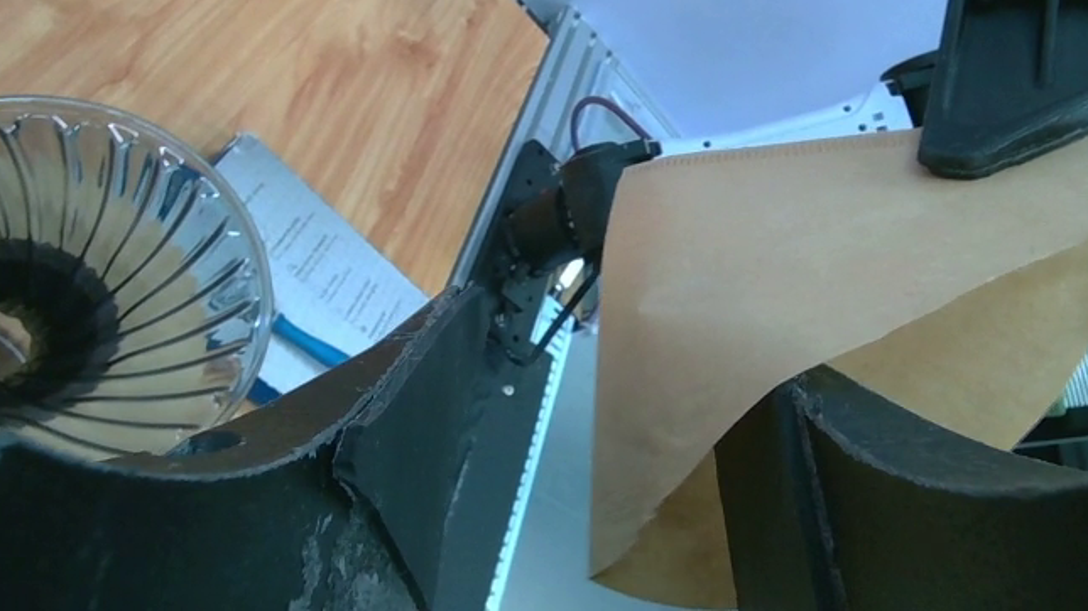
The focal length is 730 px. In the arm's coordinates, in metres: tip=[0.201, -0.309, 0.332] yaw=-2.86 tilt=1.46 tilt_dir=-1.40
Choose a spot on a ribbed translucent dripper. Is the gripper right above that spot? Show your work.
Ribbed translucent dripper: at (49, 272)
Spot straight below the gripper: (74, 479)
Offset right in the image ≈ -0.062 m
Offset up in the image ≈ 0.040 m
Image right, in the arm's axes = (cos(yaw), sin(yaw)) = (cos(-2.86), sin(-2.86)) = (-0.961, -0.278)
Image up, in the arm's axes = (-sin(yaw), cos(yaw)) = (0.278, -0.961)
Move = offset right · image right + offset up · image up = -0.062 · (-0.961, -0.278) + 0.040 · (0.278, -0.961) = (0.071, -0.021) m
Goal = tip + move = (0.201, -0.309) + (0.071, -0.021) = (0.272, -0.330) m
Length of the move = √(0.071² + (-0.021)²) = 0.074 m
Lined up (within 0.02 m)? 0.074 ≥ 0.02, so no
